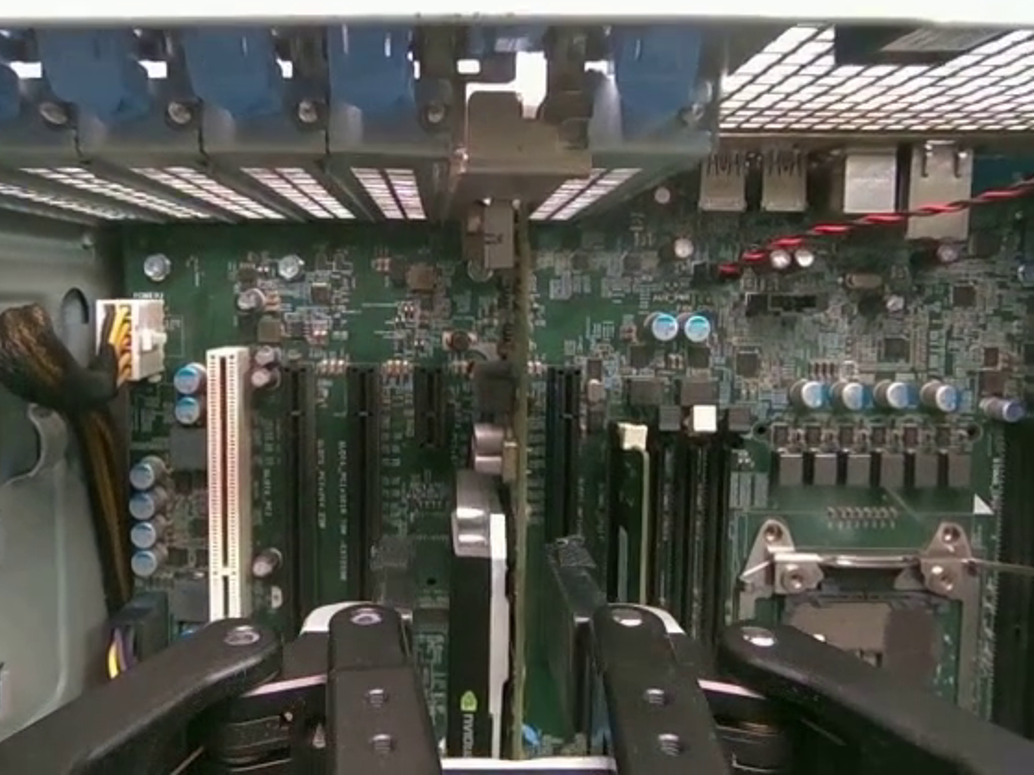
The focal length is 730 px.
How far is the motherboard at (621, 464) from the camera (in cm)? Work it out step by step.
Physical size ≈ 27.0 cm
Edges: (135, 486), (1002, 448)
Size in the image = √((1002 − 135)² + (486 − 448)²) = 868 px
Depth = focal length × physical size ÷ size in the image = 730 × 27.0 ÷ 868 = 22.7 cm
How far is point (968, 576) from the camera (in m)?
0.23
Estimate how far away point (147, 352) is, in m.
0.21
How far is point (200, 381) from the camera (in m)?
0.22
